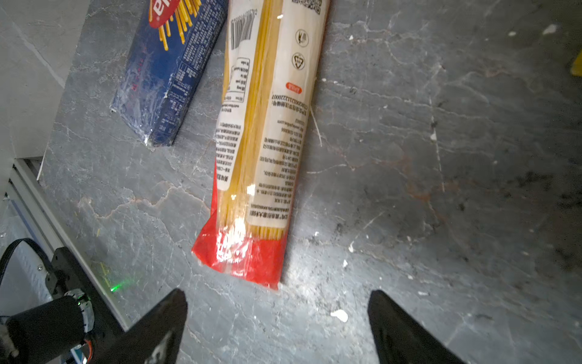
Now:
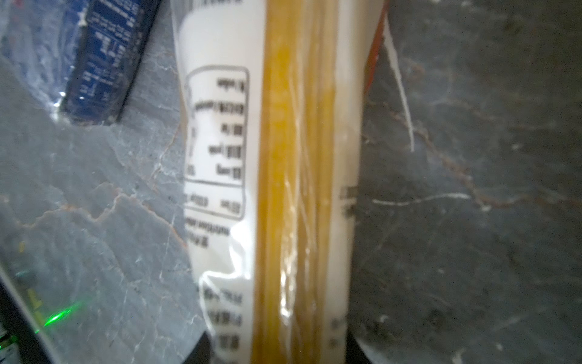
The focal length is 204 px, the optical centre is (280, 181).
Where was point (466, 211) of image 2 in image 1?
[346, 172]
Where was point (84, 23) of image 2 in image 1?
[166, 96]
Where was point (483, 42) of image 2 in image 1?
[343, 97]
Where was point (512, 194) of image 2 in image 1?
[362, 162]
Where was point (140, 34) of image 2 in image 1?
[189, 98]
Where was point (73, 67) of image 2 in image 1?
[158, 117]
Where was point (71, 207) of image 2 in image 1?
[137, 200]
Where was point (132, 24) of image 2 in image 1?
[186, 94]
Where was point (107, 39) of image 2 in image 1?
[175, 102]
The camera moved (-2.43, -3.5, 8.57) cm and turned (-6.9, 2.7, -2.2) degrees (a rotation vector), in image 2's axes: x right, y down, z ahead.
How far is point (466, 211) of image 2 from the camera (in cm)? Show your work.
Match in image 1: (346, 172)
Lens distortion: small
With the camera's turn undone = (346, 172) rotated by (6.9, -2.7, 2.2) degrees = (337, 150)
Shift in x = 337 - 466 = -129 px
Pixels from centre = 337 - 280 = 57 px
Depth = (focal length * move right - pixels from centre * move ahead) / shift = (204 * (-2.43) - 57 * 8.57) / (-129) = (-495.72 - 488.49) / (-129) = -984.21 / (-129) = 7.6 cm
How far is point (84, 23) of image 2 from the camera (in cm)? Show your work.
Match in image 1: (166, 96)
Lens distortion: small, but non-square pixels can throw off triangulation
Estimated depth ≈ 9.4 cm
